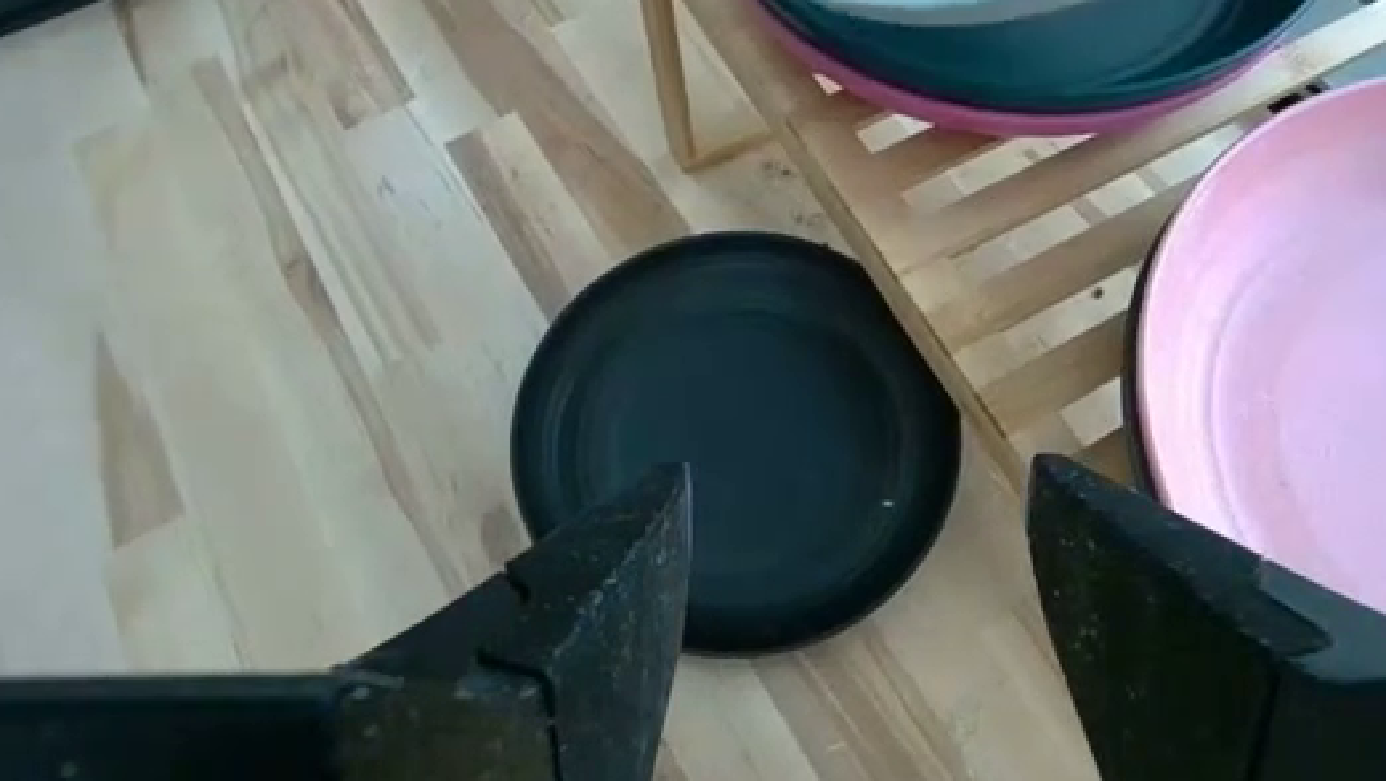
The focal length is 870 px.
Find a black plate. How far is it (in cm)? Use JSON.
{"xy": [726, 362], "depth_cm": 41.7}
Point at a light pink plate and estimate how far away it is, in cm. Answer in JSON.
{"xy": [1376, 349], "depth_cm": 22.3}
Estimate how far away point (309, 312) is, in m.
0.438
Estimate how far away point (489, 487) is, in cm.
39.6
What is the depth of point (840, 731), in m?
0.349
